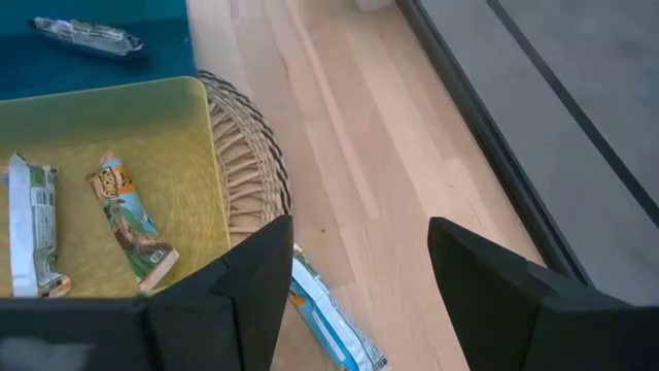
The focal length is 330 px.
Moving straight along its axis, the tool tip reaches the level of the blue-white bar @ [328, 311] after 5 inches.
For the fingers to point right at the blue-white bar @ [328, 311], the wrist-cam view says move down.
Compared with the jaws, the blue-white bar @ [328, 311] is off to the left.
